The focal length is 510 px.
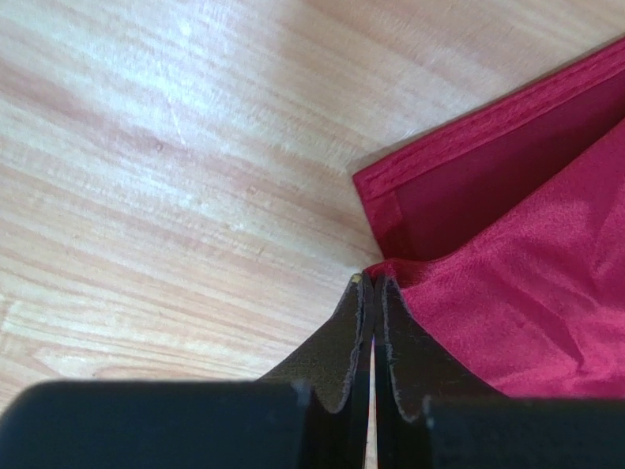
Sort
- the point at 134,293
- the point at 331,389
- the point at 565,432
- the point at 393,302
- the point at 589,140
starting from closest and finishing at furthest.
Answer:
1. the point at 565,432
2. the point at 331,389
3. the point at 393,302
4. the point at 589,140
5. the point at 134,293

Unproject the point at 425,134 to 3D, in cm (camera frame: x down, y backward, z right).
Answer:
(-2.7, -13.7, 3.1)

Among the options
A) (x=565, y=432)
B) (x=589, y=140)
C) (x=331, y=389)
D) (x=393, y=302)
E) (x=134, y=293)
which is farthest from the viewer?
(x=134, y=293)

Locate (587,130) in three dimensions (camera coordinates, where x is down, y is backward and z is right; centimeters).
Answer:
(-3.0, -13.7, 7.9)

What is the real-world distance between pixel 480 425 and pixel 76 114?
132 mm

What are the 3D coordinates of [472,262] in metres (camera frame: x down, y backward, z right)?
(0.009, -0.156, 0.050)

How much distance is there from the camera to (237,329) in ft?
0.558

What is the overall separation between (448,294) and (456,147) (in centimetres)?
5.0

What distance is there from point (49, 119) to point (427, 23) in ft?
0.319

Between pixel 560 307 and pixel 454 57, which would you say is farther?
pixel 560 307

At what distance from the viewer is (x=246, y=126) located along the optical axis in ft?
0.447

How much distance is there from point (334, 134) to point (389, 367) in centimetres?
7.4

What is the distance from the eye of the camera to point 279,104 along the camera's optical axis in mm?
133

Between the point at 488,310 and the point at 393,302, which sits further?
the point at 488,310

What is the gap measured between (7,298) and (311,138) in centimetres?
10.3

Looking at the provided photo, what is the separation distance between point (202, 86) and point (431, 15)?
0.194 feet

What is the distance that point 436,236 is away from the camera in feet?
0.503

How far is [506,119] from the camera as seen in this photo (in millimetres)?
134

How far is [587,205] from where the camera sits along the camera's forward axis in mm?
146

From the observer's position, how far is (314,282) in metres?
0.161

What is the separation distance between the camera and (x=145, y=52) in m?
0.127

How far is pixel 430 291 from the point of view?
161 mm

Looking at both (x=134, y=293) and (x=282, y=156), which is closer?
(x=282, y=156)
